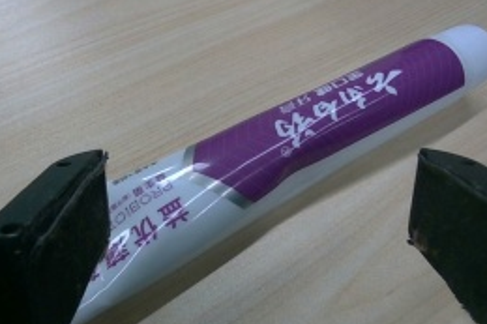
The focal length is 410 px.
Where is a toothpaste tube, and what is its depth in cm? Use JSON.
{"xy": [188, 199], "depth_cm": 12.6}
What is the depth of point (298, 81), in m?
0.19
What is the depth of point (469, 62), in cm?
15.7
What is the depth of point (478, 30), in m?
0.17
